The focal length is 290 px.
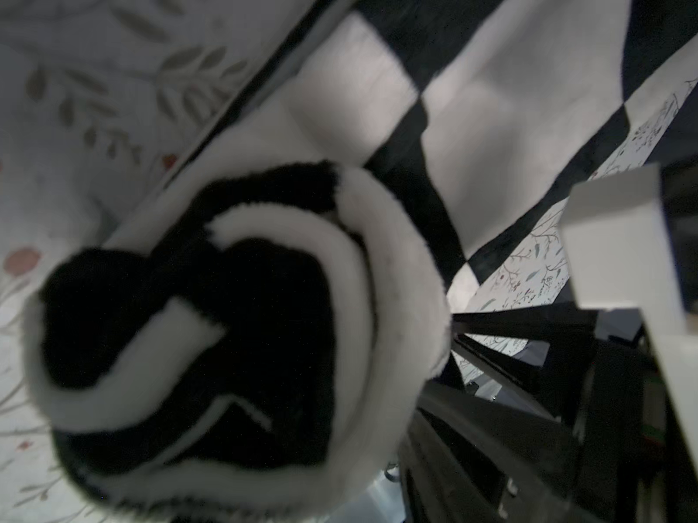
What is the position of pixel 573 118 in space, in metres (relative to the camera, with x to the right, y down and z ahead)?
(0.144, -0.087, 0.199)

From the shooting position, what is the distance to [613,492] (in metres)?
0.085

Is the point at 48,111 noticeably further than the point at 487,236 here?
No

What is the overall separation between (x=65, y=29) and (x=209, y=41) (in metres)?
0.032

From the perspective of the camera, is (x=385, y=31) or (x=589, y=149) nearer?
(x=385, y=31)

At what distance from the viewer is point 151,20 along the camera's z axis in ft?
0.234

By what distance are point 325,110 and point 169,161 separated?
5.1 centimetres

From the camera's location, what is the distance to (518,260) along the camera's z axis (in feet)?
1.083

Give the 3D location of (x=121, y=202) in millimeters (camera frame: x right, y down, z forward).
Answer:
(-70, -17, 85)

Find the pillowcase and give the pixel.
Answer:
(229, 316)

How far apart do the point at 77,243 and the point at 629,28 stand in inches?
11.32

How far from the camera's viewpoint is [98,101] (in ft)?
0.237

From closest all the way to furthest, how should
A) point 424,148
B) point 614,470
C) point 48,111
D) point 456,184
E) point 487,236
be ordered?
point 48,111 → point 614,470 → point 424,148 → point 456,184 → point 487,236

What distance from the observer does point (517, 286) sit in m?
0.371

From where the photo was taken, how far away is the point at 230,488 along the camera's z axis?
64 millimetres

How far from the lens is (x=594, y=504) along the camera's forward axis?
8.6 centimetres

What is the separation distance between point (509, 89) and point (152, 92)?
16.2 cm

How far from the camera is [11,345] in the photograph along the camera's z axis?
0.085 metres
